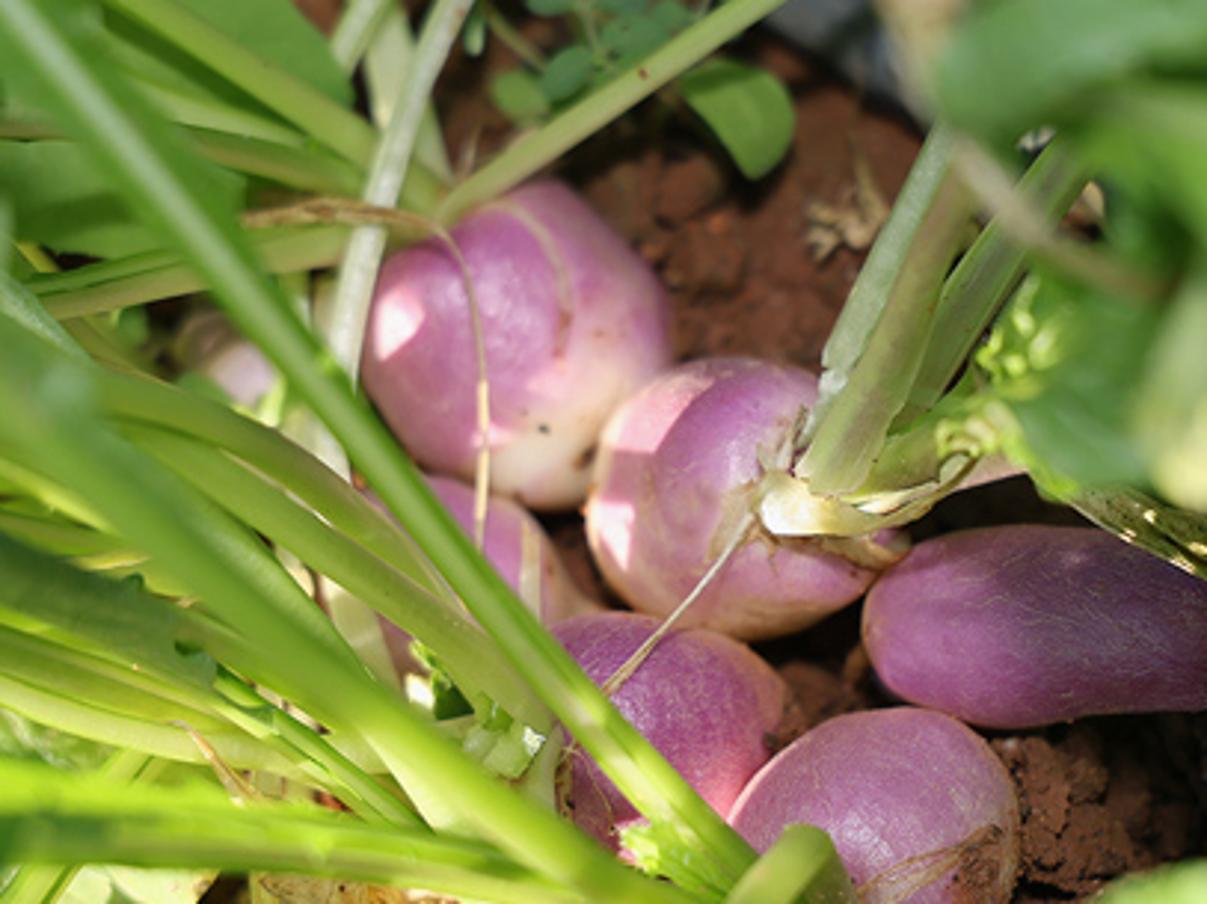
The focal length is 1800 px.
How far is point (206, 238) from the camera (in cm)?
28.7
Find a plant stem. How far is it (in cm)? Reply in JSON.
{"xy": [674, 54], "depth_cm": 39.4}
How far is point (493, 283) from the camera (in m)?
0.426
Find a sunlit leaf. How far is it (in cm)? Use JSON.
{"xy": [742, 111], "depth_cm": 44.5}
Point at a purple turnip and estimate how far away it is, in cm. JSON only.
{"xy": [1048, 629], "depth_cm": 37.0}
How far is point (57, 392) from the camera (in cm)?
25.4
